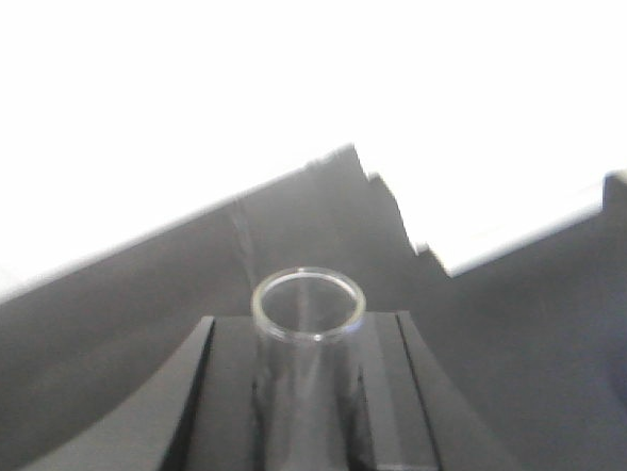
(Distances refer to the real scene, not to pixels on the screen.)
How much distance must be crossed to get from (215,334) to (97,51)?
1.617ft

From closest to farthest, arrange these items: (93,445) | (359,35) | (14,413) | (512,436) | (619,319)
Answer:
1. (93,445)
2. (512,436)
3. (619,319)
4. (14,413)
5. (359,35)

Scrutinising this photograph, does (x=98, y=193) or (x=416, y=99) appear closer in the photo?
(x=416, y=99)

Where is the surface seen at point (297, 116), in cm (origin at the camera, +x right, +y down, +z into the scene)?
(-1.8, -13.4, 59.3)

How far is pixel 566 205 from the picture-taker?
0.39m

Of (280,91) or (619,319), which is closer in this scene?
(619,319)

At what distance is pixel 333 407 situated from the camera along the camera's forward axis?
0.09 meters

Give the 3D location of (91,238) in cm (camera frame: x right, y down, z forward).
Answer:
(-26.1, 0.3, 61.6)

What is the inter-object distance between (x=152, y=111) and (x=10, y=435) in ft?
1.09

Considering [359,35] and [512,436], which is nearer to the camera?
[512,436]

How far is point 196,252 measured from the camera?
0.58 metres

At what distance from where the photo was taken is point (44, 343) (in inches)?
21.62

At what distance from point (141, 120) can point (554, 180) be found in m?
0.41

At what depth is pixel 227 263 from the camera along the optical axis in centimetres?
54.5

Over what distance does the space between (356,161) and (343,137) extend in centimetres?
3.6

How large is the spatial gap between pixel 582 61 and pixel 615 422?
25.6 cm

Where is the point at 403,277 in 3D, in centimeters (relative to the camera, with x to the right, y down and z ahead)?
(7.5, 3.5, 44.0)

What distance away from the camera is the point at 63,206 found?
0.59 meters

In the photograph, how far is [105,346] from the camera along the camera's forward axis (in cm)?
51.1

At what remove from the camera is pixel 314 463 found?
86 millimetres

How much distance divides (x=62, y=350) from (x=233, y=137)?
0.28 m

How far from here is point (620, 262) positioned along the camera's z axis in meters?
0.38

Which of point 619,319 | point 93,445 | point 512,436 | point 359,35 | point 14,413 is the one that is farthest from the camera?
point 359,35
